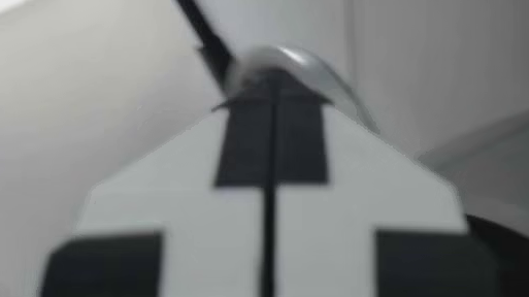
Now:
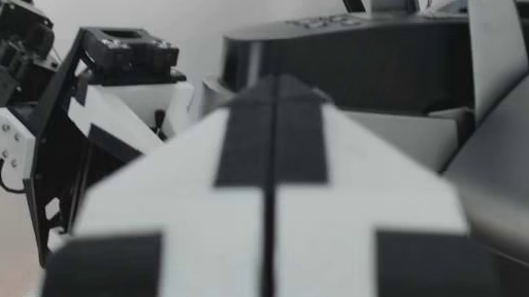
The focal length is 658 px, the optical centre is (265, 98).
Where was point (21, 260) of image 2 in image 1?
out of view
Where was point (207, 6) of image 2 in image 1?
[116, 173]
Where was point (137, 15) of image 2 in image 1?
[36, 191]
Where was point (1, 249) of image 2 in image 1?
out of view
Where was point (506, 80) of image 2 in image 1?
out of view
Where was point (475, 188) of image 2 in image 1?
out of view
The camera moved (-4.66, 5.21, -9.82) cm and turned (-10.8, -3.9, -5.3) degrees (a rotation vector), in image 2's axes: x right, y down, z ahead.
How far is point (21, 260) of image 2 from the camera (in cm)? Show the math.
Same point in image 1: out of view, so can't triangulate
Depth by eye ≈ 101.0 cm
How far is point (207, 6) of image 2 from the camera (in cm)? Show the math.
Same point in image 1: (116, 173)
Lens distortion: small
Corrected for the turn = (116, 173) rotated by (10.8, 3.9, 5.3) degrees = (162, 37)
Parallax in x = 162 − 207 = -45 px
Pixels from centre = 162 − 265 = -103 px
Depth = (focal length × move right − pixels from centre × move ahead) / parallax = (658 × (-4.66) − (-103) × (-9.82)) / (-45) = (-3066.28 − 1011.46) / (-45) = -4077.74 / (-45) = 90.6 cm
